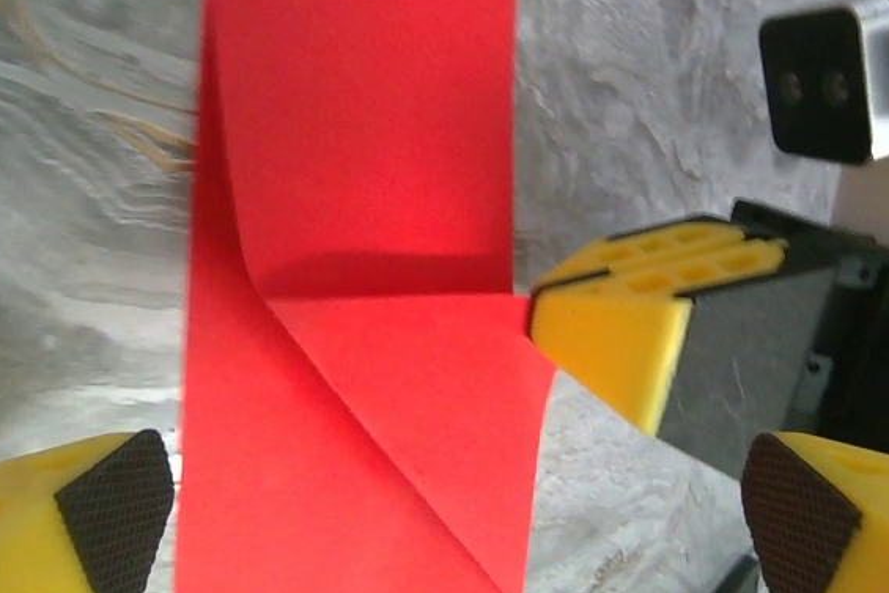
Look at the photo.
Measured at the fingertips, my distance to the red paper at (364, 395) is 68 millimeters.
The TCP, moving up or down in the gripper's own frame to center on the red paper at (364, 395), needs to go 33 millimeters down.
